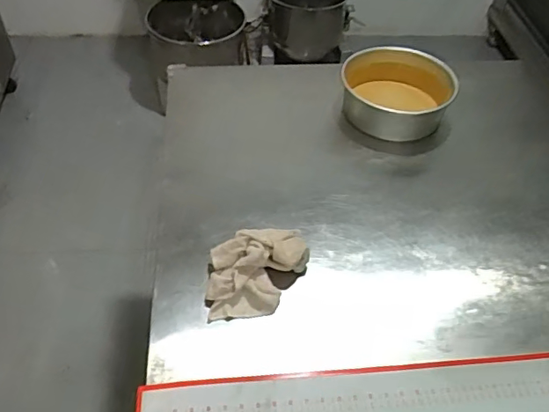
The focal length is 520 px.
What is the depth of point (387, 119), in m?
1.00
